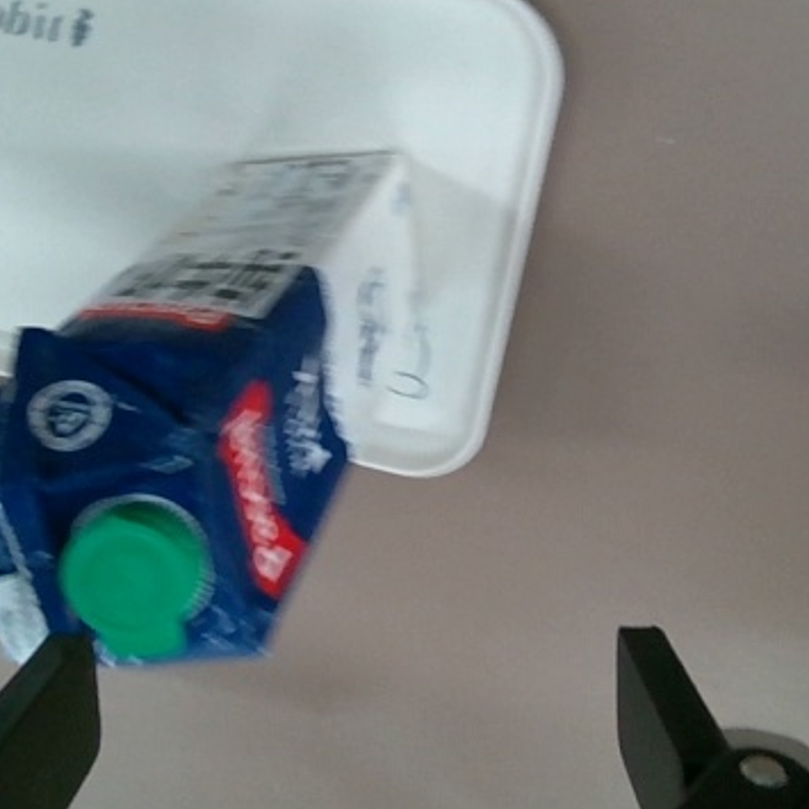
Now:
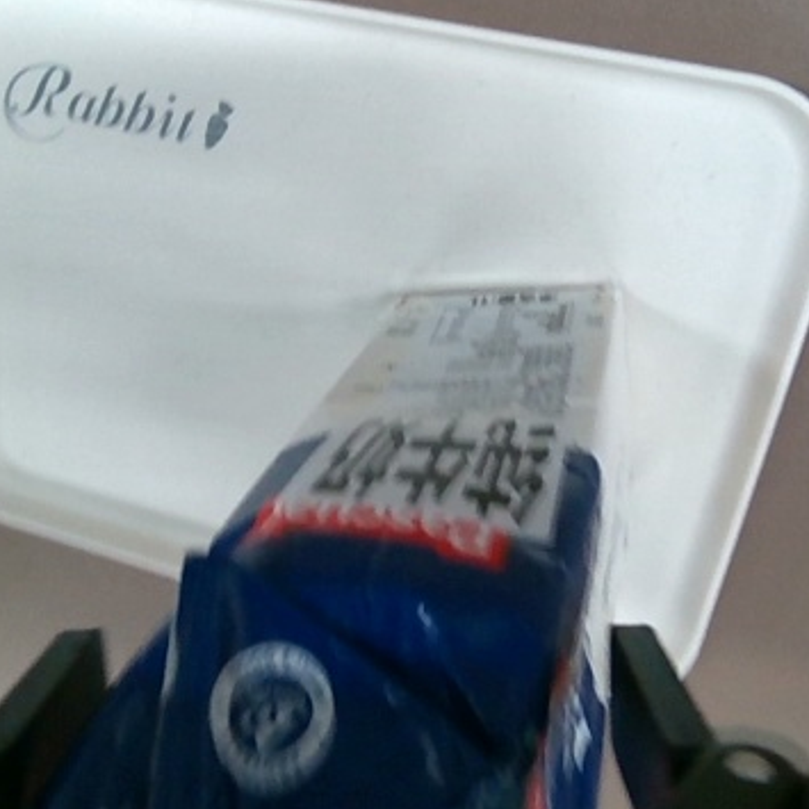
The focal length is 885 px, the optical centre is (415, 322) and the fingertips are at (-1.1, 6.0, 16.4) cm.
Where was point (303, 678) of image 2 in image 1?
[91, 394]
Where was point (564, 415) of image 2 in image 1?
[312, 245]
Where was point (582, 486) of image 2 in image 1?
[302, 287]
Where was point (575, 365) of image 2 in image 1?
[339, 211]
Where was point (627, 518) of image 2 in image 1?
[424, 333]
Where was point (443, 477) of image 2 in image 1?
[204, 284]
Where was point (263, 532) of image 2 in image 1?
[81, 319]
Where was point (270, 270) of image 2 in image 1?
[133, 146]
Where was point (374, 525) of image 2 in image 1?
[145, 311]
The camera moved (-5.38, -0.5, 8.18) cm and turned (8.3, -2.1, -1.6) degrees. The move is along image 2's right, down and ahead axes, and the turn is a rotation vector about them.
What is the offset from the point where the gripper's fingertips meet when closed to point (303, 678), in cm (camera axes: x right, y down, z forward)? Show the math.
Match in image 1: (91, 394)
Lens distortion: small
With the camera's turn undone = (91, 394) rotated by (-8.3, 2.1, 1.6) degrees = (117, 515)
Shift in x = 117 - 303 = -186 px
Pixels from centre = 117 - 415 = -298 px
Depth = (focal length * move right - pixels from centre * move ahead) / shift = (885 * (-5.38) - (-298) * 8.18) / (-186) = (-4761.3 - (-2437.64)) / (-186) = -2323.66 / (-186) = 12.5 cm
Right of the camera = (x - centre x) * depth / focal length = (303 - 415) * 12.5 / 885 = -1.6 cm
Down from the camera = (y - centre y) * depth / focal length = (678 - 322) * 12.5 / 885 = 5.0 cm
From the fingertips = (right, down, depth) - fingertips = (-1.6, 5.0, 12.5) - (-1.1, 6.0, 16.4) = (-0.5, -1.0, -3.9) cm
If I closed now, would that point be between the fingertips? maybe
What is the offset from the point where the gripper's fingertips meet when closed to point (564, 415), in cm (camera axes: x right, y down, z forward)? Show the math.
Match in image 1: (312, 245)
Lens distortion: small
With the camera's turn undone = (312, 245) rotated by (-8.3, 2.1, 1.6) degrees = (345, 371)
Shift in x = 345 - 564 = -219 px
Pixels from centre = 345 - 415 = -70 px
Depth = (focal length * move right - pixels from centre * move ahead) / shift = (885 * (-5.38) - (-70) * 8.18) / (-219) = (-4761.3 - (-572.6)) / (-219) = -4188.7 / (-219) = 19.1 cm
Right of the camera = (x - centre x) * depth / focal length = (564 - 415) * 19.1 / 885 = 3.2 cm
Down from the camera = (y - centre y) * depth / focal length = (415 - 322) * 19.1 / 885 = 2.0 cm
From the fingertips = (right, down, depth) - fingertips = (3.2, 2.0, 19.1) - (-1.1, 6.0, 16.4) = (4.3, -4.0, 2.7) cm
If I closed now, would that point be between the fingertips? no
